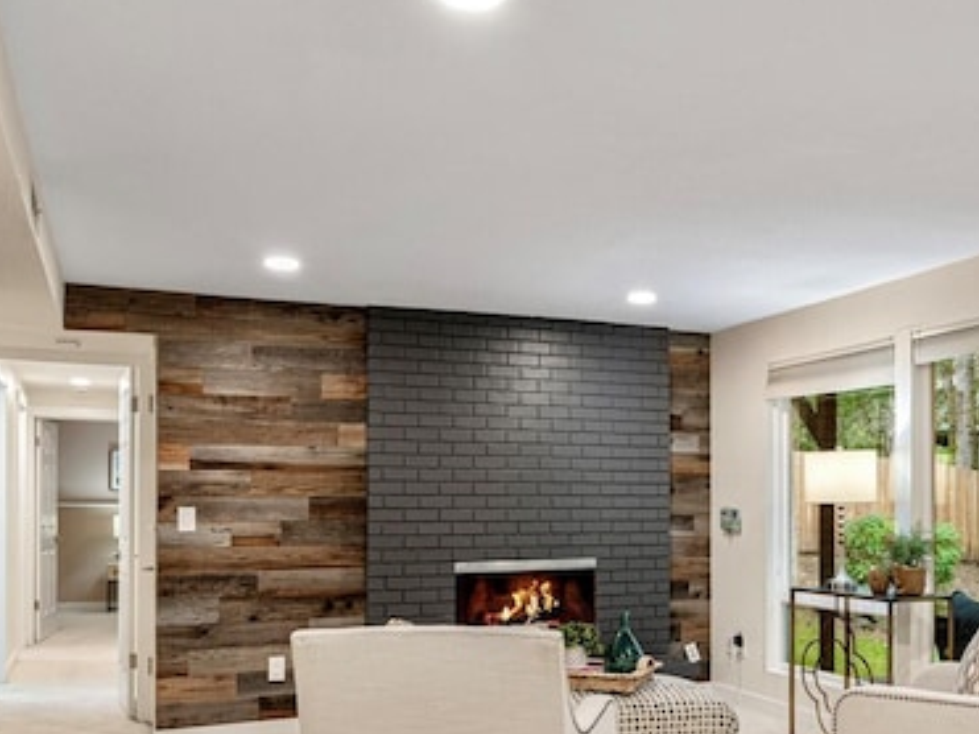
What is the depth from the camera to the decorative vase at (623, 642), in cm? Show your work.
Edges: (627, 611), (608, 672)
Physical size across the line of sight ≈ 26.8 cm
Apparent size = sqrt((627 - 608)^2 + (672 - 611)^2) = 64 px
Focal length ≈ 1120 px
Depth = focal length * physical size / apparent size = 1120 * 26.8 / 64 = 469.0 cm
